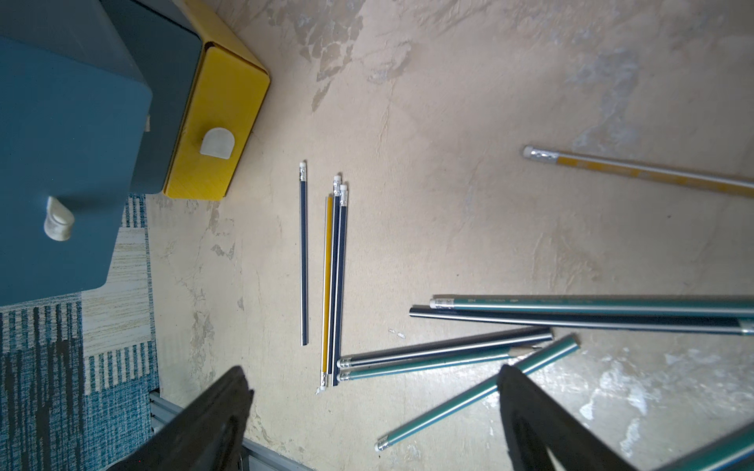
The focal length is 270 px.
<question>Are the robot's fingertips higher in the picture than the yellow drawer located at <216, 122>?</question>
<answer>no</answer>
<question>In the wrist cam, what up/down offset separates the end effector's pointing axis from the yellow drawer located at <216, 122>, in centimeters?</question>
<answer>5.8 up</answer>
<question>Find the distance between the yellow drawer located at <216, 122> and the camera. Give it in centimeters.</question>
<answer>31.1</answer>
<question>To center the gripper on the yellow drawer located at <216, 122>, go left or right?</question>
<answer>left</answer>
